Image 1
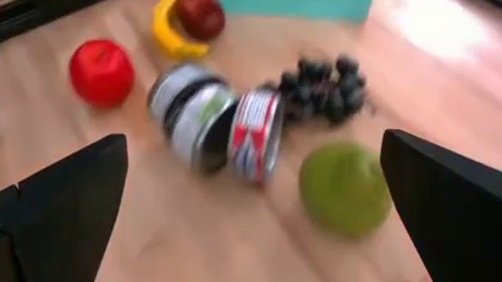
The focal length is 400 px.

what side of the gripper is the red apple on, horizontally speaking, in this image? Left
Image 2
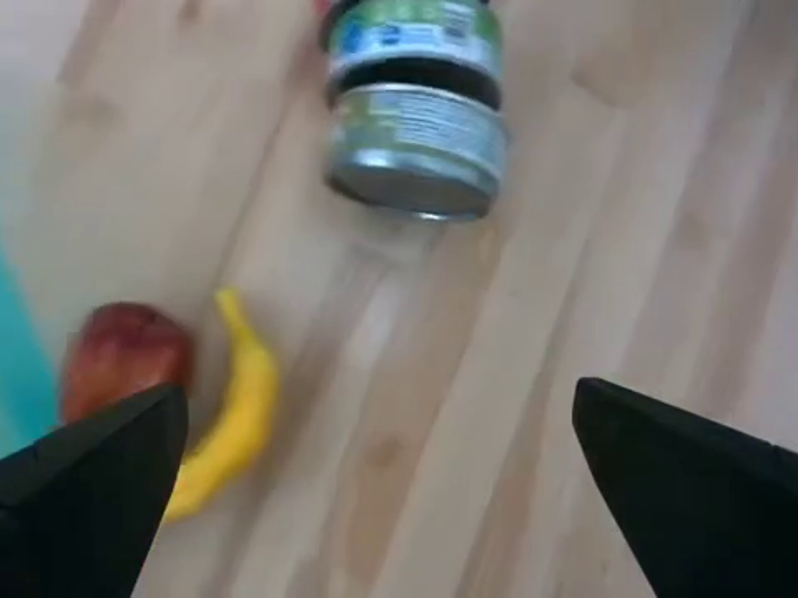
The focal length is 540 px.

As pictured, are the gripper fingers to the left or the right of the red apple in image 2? Right
